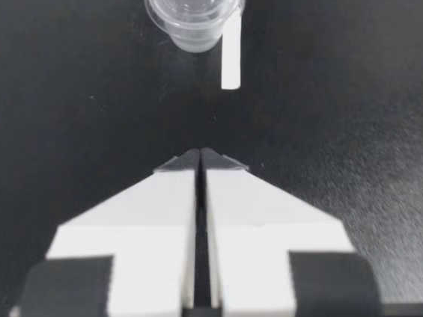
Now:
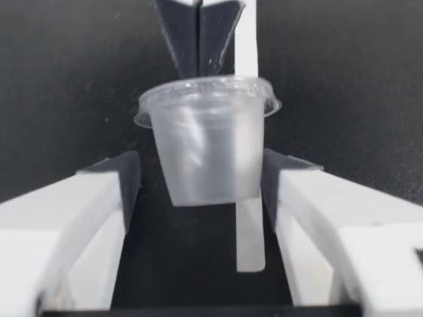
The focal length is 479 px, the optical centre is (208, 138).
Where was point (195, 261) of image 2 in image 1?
[195, 81]
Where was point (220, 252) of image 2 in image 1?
[211, 76]
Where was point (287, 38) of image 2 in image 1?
out of view
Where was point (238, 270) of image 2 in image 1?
[222, 86]
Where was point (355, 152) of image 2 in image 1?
[303, 18]
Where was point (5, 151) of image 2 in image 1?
[69, 11]
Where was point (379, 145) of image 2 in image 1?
[319, 13]
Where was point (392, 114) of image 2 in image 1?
out of view
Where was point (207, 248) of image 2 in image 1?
[202, 73]
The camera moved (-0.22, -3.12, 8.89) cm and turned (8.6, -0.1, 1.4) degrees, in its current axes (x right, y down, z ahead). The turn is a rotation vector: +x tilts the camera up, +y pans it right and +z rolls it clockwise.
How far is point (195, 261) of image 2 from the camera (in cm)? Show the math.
Same point in image 1: (195, 81)
Lens distortion: small
Corrected for the turn = (195, 81) rotated by (-8.6, 0.1, -1.4) degrees = (195, 153)
Parallax in y = 153 - 261 = -108 px
Pixels from centre = 153 - 138 = 15 px
Depth = (focal length * move down - pixels from centre * move ahead) / parallax = (479 * (-3.12) - 15 * 8.89) / (-108) = (-1494.48 - 133.35) / (-108) = -1627.83 / (-108) = 15.1 cm
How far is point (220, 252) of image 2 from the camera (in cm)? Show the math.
Same point in image 1: (211, 76)
Lens distortion: small
Corrected for the turn = (211, 76) rotated by (-8.6, 0.1, -1.4) degrees = (211, 148)
Parallax in y = 148 - 252 = -104 px
Pixels from centre = 148 - 138 = 10 px
Depth = (focal length * move down - pixels from centre * move ahead) / parallax = (479 * (-3.12) - 10 * 8.89) / (-104) = (-1494.48 - 88.9) / (-104) = -1583.38 / (-104) = 15.2 cm
